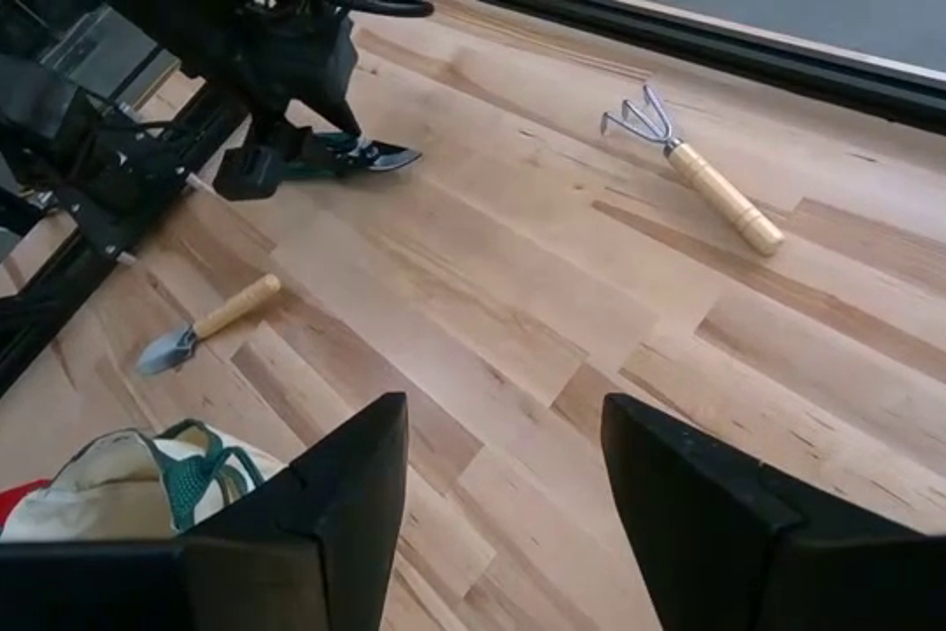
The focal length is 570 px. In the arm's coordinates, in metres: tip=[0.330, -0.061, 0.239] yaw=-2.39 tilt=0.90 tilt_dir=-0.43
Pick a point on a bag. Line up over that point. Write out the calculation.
Bag: at (141, 484)
Spot straight below the gripper: (674, 530)
Error right in the image ≈ -0.296 m
Error up in the image ≈ 0.027 m
Image right, in the arm's axes = (cos(yaw), sin(yaw)) = (cos(-2.39), sin(-2.39)) = (-0.731, -0.683)
Image up, in the arm's axes = (-sin(yaw), cos(yaw)) = (0.683, -0.731)
Move = error right · image right + error up · image up = -0.296 · (-0.731, -0.683) + 0.027 · (0.683, -0.731) = (0.235, 0.182) m
New position = tip + move = (0.330, -0.061) + (0.235, 0.182) = (0.565, 0.121) m
Length of the move = √(0.235² + 0.182²) = 0.297 m
Lined up before moving (within 0.02 m)? 0.297 ≥ 0.02, so no
